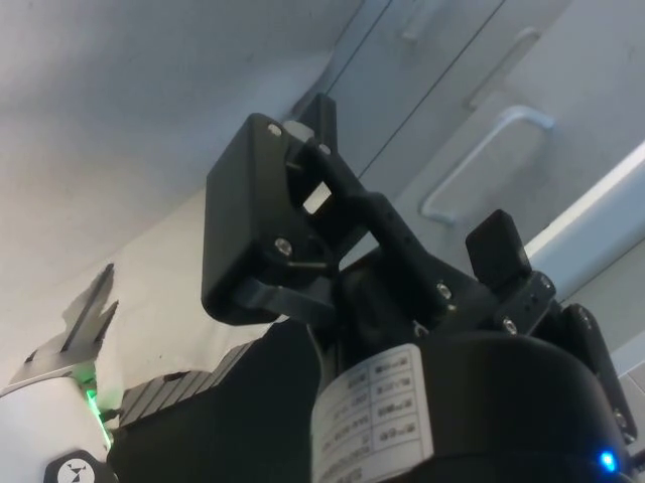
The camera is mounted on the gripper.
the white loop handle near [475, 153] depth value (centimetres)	30
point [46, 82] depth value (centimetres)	38
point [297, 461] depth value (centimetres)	114
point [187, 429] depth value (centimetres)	113
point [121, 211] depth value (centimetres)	52
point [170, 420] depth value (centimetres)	112
